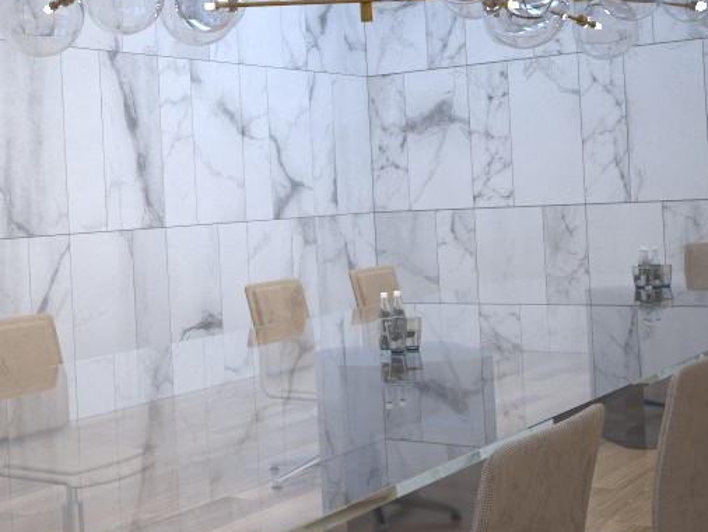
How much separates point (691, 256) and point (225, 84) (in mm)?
3647

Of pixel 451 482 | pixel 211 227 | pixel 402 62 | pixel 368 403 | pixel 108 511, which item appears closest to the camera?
pixel 108 511

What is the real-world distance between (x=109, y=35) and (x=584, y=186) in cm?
421

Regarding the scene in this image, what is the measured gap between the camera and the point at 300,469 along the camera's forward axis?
2692 millimetres

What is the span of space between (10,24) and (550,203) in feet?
24.0

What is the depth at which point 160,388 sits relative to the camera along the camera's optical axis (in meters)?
3.92

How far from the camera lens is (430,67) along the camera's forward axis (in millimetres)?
11082

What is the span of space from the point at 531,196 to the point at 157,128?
346 cm

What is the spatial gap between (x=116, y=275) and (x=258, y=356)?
4058mm

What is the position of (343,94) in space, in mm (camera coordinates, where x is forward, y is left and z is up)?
(11058, 94, 1531)

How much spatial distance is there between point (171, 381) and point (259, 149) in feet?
19.8

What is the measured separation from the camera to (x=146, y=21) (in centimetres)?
409

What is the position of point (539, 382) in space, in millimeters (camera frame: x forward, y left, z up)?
(3776, -542, -342)

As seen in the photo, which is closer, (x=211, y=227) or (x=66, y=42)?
(x=66, y=42)

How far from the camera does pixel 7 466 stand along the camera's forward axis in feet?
9.19

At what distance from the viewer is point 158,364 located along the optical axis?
450cm

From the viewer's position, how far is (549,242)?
1064cm

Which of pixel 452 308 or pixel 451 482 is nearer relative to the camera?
pixel 451 482

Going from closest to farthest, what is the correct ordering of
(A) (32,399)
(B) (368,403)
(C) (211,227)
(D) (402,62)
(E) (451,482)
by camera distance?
(B) (368,403) < (A) (32,399) < (E) (451,482) < (C) (211,227) < (D) (402,62)

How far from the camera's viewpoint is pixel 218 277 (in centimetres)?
947

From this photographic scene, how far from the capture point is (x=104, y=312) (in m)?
8.36

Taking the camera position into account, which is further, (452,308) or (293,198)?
(293,198)

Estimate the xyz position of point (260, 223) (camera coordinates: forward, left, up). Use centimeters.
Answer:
(995, 75, 34)
